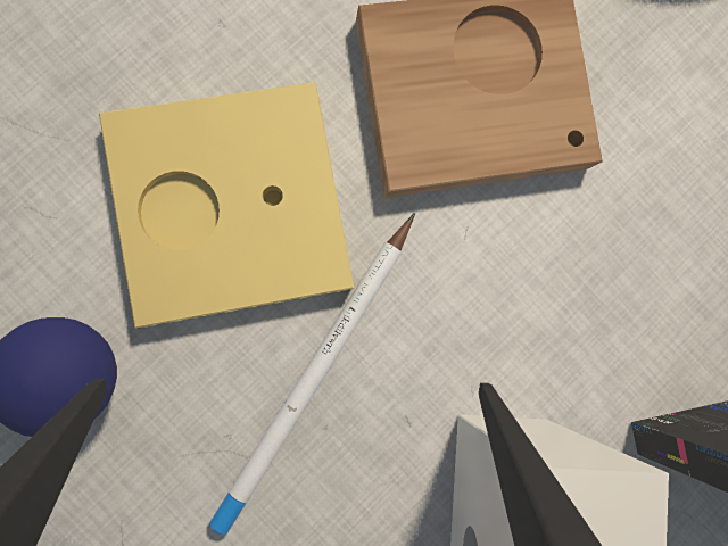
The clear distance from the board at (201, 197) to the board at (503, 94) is 1.9 cm.
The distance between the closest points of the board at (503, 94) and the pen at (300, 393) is 0.8 cm.
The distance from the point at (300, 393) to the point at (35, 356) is 8.8 cm.
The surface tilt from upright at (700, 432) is 0°.
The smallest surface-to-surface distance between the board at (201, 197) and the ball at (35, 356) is 1.0 cm.
